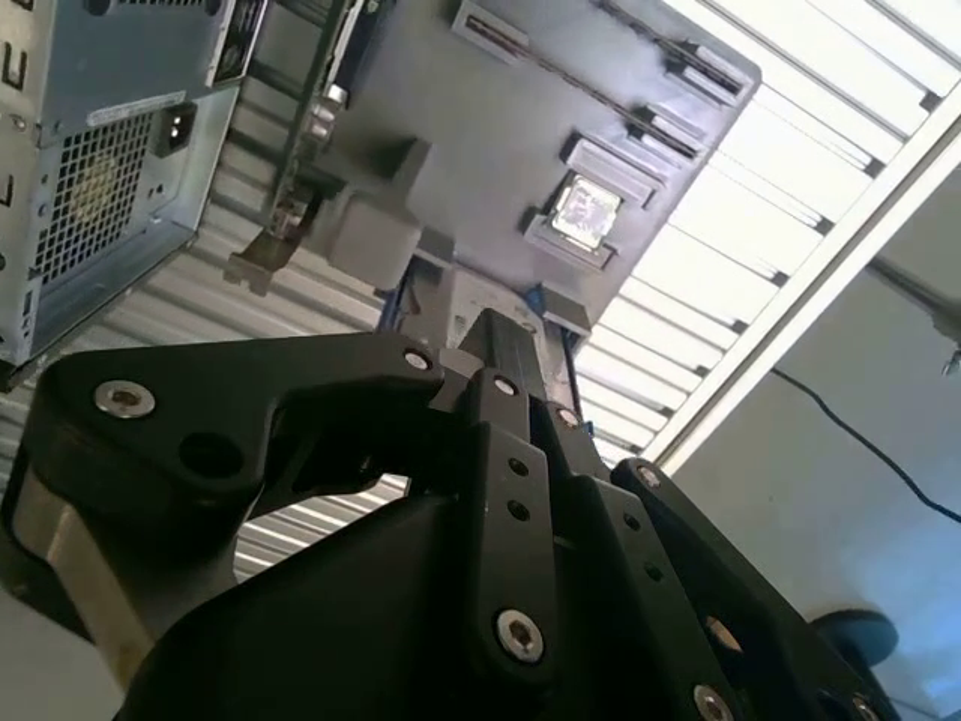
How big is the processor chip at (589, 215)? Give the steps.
True size ≈ 3.5 cm
Edges: (558, 198), (611, 227)
Apparent size = √((611 − 558)² + (227 − 198)²) = 60 px
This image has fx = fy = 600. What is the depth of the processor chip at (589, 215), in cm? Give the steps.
Depth = focal length × true size ÷ apparent size = 600 × 3.5 ÷ 60 = 35.0 cm
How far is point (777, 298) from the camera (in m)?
0.384
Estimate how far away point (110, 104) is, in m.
0.200
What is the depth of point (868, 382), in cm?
126.1
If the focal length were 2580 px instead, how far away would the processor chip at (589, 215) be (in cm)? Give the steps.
Depth = focal length × true size ÷ apparent size = 2580 × 3.5 ÷ 60 = 150.5 cm
